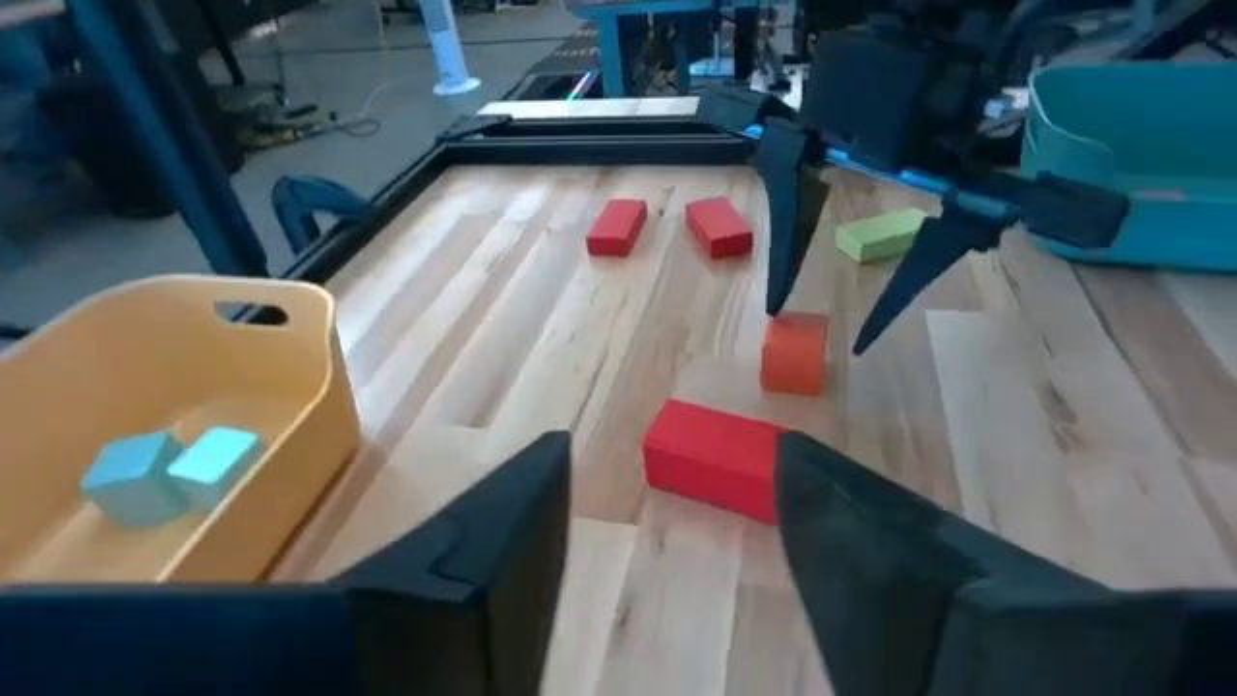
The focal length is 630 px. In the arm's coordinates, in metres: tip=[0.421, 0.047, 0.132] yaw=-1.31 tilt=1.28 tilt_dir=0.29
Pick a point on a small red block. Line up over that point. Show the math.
Small red block: at (621, 221)
Where the gripper would land: below the picture
Error right in the picture: about -0.024 m
Error up in the picture: about 0.347 m
Picture right, in the arm's axes = (cos(yaw), sin(yaw)) = (cos(-1.31), sin(-1.31)) = (0.258, -0.966)
Picture up, in the arm's axes = (-sin(yaw), cos(yaw)) = (0.966, 0.258)
Move = error right * picture right + error up * picture up = -0.024 * (0.258, -0.966) + 0.347 * (0.966, 0.258) = (0.329, 0.113) m
Target = tip + move = (0.421, 0.047) + (0.329, 0.113) = (0.750, 0.160) m
Distance to move = sqrt(0.329^2 + 0.113^2) = 0.348 m
Already lined up (within 0.02 m)? 0.348 >= 0.02, so no
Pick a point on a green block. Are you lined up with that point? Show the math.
Green block: at (874, 238)
Where the gripper would land: below the picture
Error right in the picture: about 0.140 m
Error up in the picture: about 0.292 m
Picture right, in the arm's axes = (cos(yaw), sin(yaw)) = (cos(-1.31), sin(-1.31)) = (0.258, -0.966)
Picture up, in the arm's axes = (-sin(yaw), cos(yaw)) = (0.966, 0.258)
Move = error right * picture right + error up * picture up = 0.140 * (0.258, -0.966) + 0.292 * (0.966, 0.258) = (0.318, -0.060) m
Target = tip + move = (0.421, 0.047) + (0.318, -0.060) = (0.739, -0.013) m
Distance to move = sqrt(0.318^2 + (-0.060)^2) = 0.324 m
Lined up (within 0.02 m)? 0.324 >= 0.02, so no
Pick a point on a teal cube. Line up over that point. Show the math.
Teal cube: at (130, 490)
Where the gripper would land: below the picture
Error right in the picture: about -0.247 m
Error up in the picture: about 0.111 m
Picture right, in the arm's axes = (cos(yaw), sin(yaw)) = (cos(-1.31), sin(-1.31)) = (0.258, -0.966)
Picture up, in the arm's axes = (-sin(yaw), cos(yaw)) = (0.966, 0.258)
Move = error right * picture right + error up * picture up = -0.247 * (0.258, -0.966) + 0.111 * (0.966, 0.258) = (0.043, 0.267) m
Target = tip + move = (0.421, 0.047) + (0.043, 0.267) = (0.464, 0.314) m
Distance to move = sqrt(0.043^2 + 0.267^2) = 0.270 m
Already lined up (within 0.02 m)? 0.270 >= 0.02, so no
